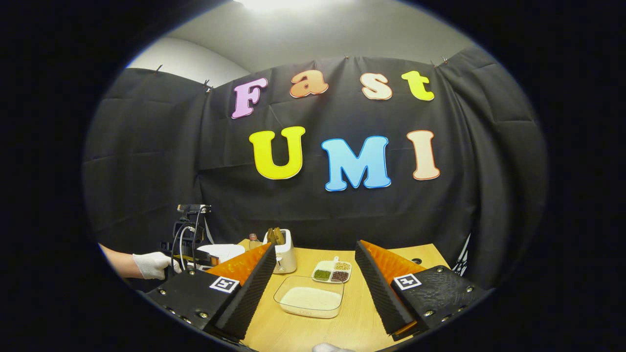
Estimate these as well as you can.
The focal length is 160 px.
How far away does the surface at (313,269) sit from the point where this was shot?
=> 0.576 m.
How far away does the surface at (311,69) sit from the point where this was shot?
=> 0.787 m.
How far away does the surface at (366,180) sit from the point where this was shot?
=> 0.766 m.
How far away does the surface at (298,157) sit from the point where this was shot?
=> 0.810 m.
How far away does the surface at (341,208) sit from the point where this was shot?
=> 0.795 m.
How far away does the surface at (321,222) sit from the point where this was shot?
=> 0.817 m.
